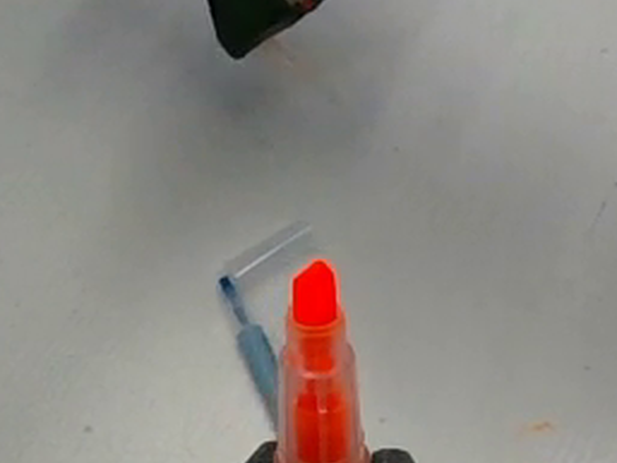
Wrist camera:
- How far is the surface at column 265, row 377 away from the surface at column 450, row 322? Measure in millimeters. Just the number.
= 78
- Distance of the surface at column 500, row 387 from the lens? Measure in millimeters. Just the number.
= 364
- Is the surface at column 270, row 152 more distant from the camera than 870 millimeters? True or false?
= false
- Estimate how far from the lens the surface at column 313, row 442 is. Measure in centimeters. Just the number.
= 10.9
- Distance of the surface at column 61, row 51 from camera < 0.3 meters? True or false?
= false
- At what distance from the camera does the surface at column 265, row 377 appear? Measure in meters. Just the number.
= 0.357
